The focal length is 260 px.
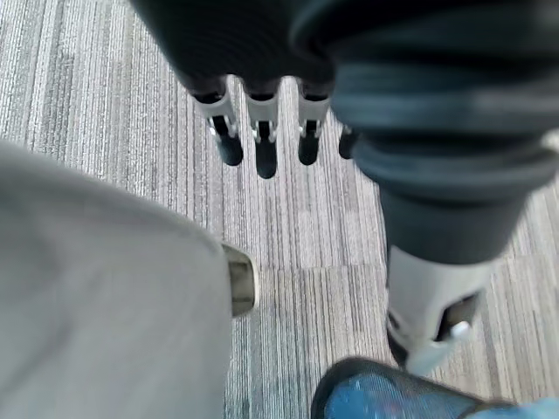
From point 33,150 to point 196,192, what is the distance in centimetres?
21.6

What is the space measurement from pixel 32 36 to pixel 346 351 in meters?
0.71

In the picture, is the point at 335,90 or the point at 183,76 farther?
the point at 183,76

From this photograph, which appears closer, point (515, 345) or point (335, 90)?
point (335, 90)

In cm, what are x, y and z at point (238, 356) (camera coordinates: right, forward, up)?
(-7.8, 40.4, -21.4)

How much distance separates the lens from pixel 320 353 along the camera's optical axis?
45.4cm

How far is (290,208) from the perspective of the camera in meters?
0.49

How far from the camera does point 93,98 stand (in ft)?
1.30

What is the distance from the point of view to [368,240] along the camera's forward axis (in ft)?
1.77

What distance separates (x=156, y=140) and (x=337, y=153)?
342 mm

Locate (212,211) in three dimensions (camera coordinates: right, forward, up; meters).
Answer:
(-0.125, 0.434, 0.009)

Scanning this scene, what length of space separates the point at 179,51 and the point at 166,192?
375mm

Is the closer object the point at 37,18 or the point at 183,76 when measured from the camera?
the point at 183,76

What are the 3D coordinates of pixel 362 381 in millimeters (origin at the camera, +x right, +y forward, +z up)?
(112, 399, -248)

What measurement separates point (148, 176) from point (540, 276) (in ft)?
3.33

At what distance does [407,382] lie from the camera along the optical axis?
357 mm

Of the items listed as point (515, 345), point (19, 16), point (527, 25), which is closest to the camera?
point (527, 25)

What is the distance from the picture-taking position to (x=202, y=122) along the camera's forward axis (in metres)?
0.46

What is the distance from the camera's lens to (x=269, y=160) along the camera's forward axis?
0.562 ft

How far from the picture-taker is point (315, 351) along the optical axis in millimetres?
452

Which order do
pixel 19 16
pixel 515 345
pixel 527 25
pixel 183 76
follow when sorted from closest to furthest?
1. pixel 527 25
2. pixel 183 76
3. pixel 19 16
4. pixel 515 345

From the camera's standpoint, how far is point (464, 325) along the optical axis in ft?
0.28

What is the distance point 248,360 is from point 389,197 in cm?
42.0
